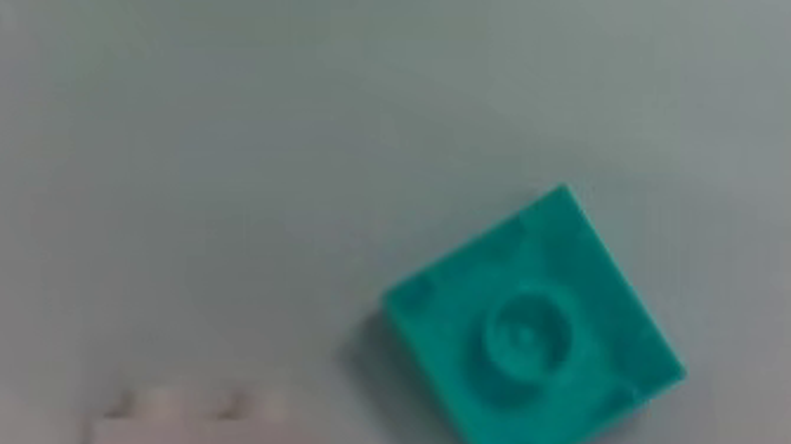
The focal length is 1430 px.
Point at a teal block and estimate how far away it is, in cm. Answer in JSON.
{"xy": [527, 329], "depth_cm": 20.8}
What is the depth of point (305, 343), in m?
0.21
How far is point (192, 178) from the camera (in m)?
0.22
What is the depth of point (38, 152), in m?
0.22
